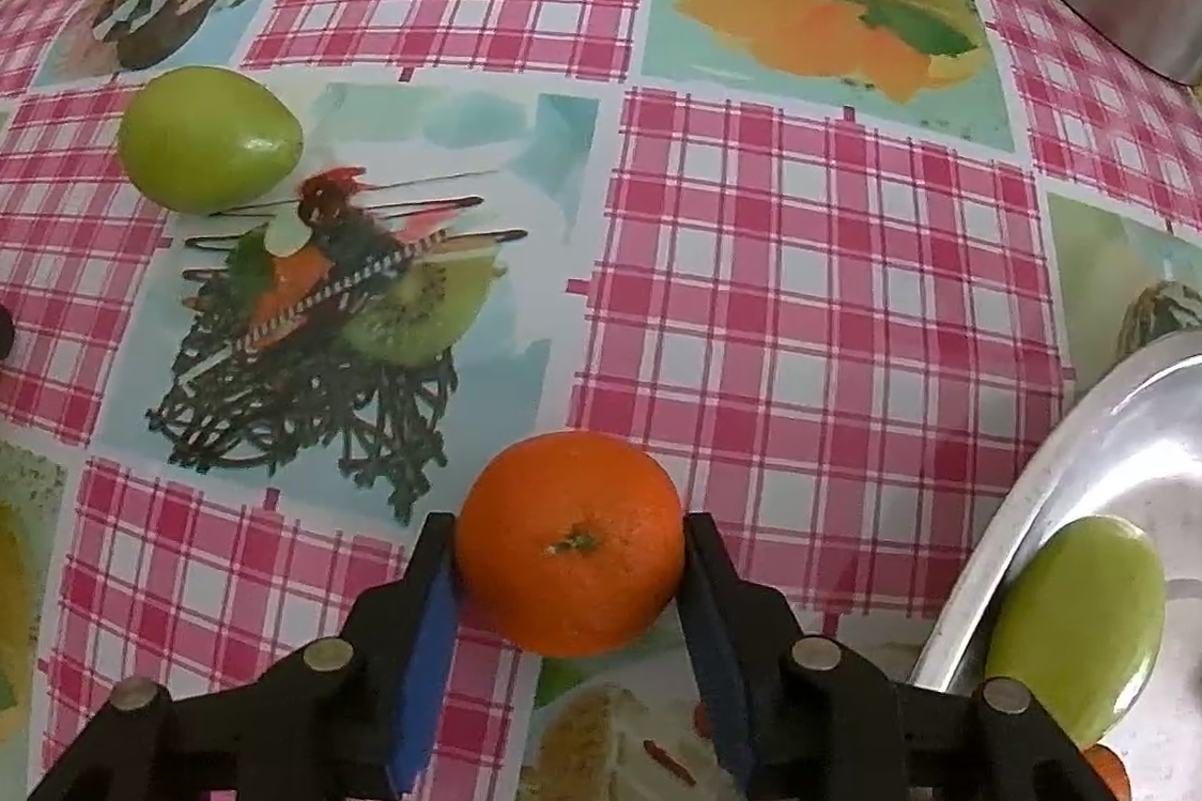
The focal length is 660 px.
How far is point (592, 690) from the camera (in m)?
0.118
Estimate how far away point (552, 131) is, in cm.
15.9
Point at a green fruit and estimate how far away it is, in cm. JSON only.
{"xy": [205, 138], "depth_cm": 13.2}
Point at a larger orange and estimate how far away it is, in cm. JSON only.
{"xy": [568, 543], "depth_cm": 9.6}
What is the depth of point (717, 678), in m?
0.083
